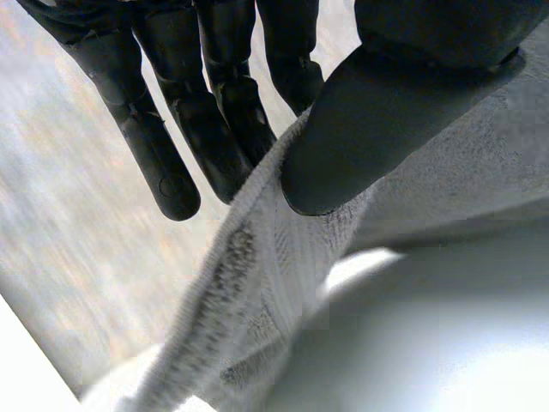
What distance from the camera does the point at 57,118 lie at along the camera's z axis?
0.541 m

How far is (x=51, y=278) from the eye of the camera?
559 millimetres

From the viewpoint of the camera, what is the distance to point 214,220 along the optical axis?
24.29 inches

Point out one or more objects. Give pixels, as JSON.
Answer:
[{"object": "towel", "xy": [274, 292]}]

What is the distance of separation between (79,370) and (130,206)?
300 mm

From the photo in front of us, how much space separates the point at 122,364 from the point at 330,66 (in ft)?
2.207

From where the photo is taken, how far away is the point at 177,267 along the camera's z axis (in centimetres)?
60.7

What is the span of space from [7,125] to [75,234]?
0.198 metres

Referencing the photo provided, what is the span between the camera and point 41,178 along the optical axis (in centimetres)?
54.4

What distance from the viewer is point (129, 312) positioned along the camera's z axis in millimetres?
594

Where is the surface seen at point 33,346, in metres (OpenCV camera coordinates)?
(-0.393, 0.224, 0.543)

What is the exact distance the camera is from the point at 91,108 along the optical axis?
552mm

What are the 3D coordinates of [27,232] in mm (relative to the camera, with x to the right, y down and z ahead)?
(-404, 38, 545)

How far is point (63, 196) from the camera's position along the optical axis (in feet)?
1.817

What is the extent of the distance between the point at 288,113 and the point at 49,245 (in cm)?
47.4
